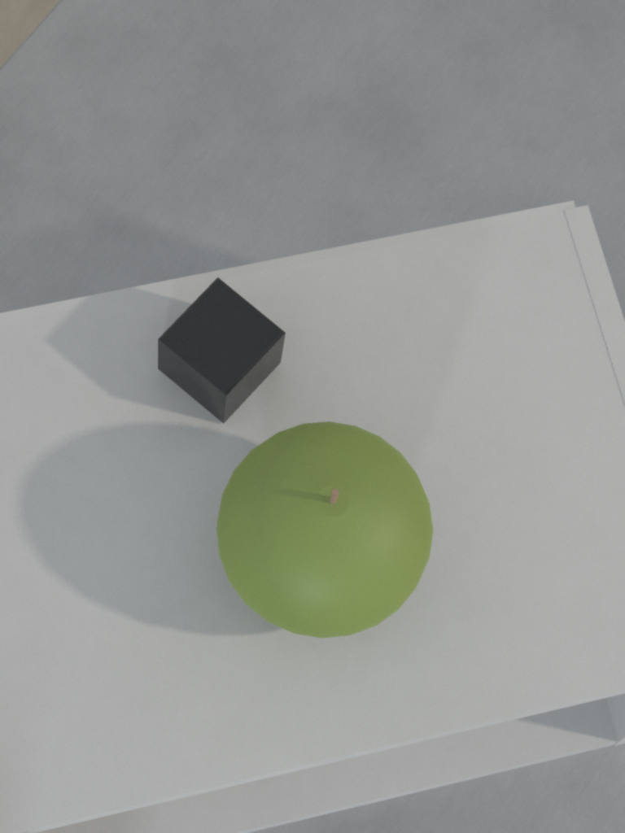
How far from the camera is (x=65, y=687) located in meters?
0.735

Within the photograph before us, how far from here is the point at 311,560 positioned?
0.688 metres

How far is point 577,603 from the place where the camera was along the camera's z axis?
0.761 meters

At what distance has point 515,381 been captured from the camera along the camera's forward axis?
79.0cm

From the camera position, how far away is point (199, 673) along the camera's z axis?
741mm

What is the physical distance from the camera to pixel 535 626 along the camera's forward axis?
757 millimetres

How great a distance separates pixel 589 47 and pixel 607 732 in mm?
363

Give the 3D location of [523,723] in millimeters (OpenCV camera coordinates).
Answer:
(96, 140, 901)

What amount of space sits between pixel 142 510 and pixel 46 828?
0.410 ft

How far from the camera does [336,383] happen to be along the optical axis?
0.784 meters

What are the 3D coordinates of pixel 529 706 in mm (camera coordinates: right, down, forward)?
(82, 110, 746)

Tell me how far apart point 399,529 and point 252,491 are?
0.054 metres

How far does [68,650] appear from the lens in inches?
29.14

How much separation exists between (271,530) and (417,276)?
0.158 metres

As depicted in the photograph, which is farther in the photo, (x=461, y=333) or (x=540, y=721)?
(x=540, y=721)

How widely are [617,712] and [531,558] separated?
0.160m

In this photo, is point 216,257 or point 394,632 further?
point 216,257

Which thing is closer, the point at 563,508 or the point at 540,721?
the point at 563,508

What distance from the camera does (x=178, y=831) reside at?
87.4 centimetres

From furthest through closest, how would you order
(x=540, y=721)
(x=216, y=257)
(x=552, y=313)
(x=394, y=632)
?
(x=216, y=257), (x=540, y=721), (x=552, y=313), (x=394, y=632)

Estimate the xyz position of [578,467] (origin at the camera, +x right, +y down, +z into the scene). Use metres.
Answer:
(0.105, 0.020, 0.780)

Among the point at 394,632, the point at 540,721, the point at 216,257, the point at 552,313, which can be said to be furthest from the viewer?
the point at 216,257

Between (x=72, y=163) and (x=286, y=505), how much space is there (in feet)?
1.165
